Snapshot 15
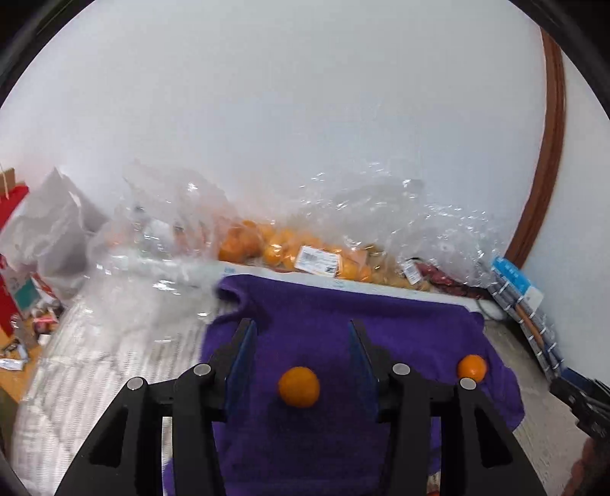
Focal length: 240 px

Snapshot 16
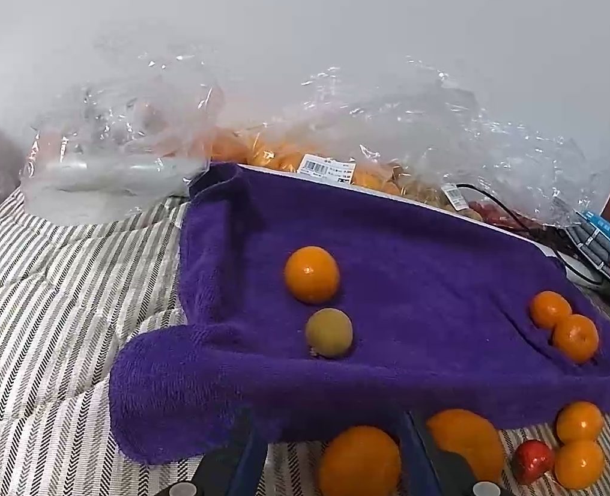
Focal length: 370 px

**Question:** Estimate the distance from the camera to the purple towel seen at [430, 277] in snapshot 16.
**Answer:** Around 29.1 centimeters.

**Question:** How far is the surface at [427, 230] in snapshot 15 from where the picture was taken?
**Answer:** Around 38.4 centimeters.

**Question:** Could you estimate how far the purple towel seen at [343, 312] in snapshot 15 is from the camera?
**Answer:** Around 27.1 centimeters.

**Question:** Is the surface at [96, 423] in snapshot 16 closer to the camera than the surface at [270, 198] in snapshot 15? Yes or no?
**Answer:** Yes.

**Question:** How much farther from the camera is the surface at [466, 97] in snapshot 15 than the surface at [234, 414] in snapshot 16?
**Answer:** 16.7 centimeters.

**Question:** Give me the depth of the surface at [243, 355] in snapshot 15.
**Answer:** Around 9.0 centimeters.

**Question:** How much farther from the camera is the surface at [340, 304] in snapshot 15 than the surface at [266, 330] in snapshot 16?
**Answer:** 7.9 centimeters.

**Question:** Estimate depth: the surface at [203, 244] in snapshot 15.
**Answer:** Around 25.0 centimeters.

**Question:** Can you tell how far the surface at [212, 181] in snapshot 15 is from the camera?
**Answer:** Around 35.3 centimeters.

